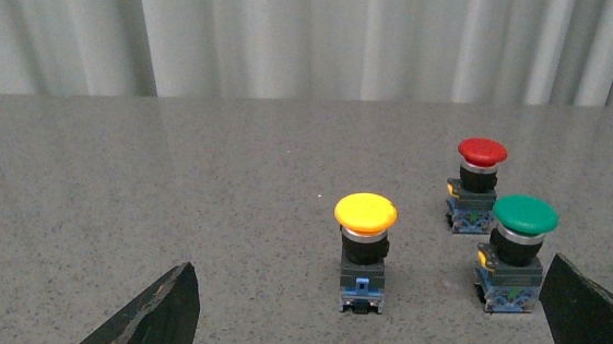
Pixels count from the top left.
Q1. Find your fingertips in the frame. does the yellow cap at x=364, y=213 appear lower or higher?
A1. higher

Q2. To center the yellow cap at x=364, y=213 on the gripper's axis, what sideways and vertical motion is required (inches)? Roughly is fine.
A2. right: 1 in / down: 3 in

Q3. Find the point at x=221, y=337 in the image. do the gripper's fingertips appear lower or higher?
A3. higher

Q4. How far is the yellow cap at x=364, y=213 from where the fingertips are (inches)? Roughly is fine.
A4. about 7 in

